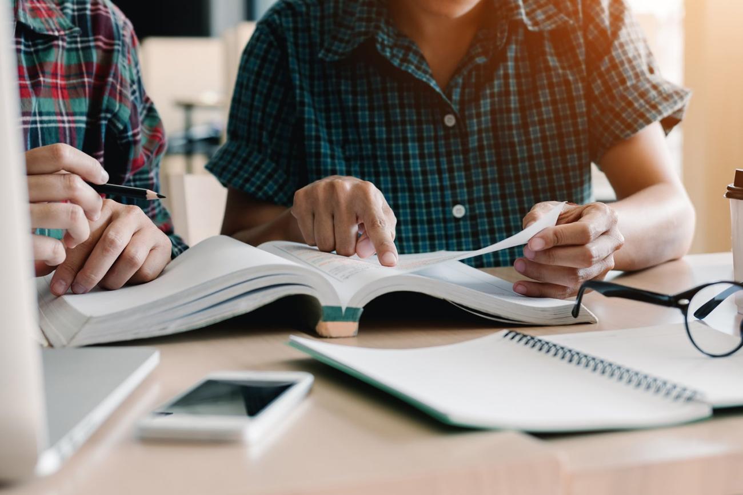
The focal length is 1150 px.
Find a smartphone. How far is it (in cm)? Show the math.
Pixel: (228, 406)
Edges: (138, 430), (311, 386)
Apparent size = sqrt((311 - 138)^2 + (430 - 386)^2) = 179 px
Real size ≈ 11.1 cm
Distance = focal length * real size / apparent size = 1150 * 11.1 / 179 = 71.3 cm
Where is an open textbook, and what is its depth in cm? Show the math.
Pixel: (282, 276)
Edges: (41, 307), (589, 312)
Apparent size = sqrt((589 - 41)^2 + (312 - 307)^2) = 548 px
Real size ≈ 44.4 cm
Distance = focal length * real size / apparent size = 1150 * 44.4 / 548 = 93.2 cm
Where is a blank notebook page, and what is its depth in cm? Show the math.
Pixel: (504, 385)
Edges: (294, 343), (706, 415)
Apparent size = sqrt((706 - 294)^2 + (415 - 343)^2) = 418 px
Real size ≈ 27.1 cm
Distance = focal length * real size / apparent size = 1150 * 27.1 / 418 = 74.6 cm
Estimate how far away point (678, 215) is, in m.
1.310
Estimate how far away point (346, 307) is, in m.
0.922
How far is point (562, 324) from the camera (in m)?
0.968
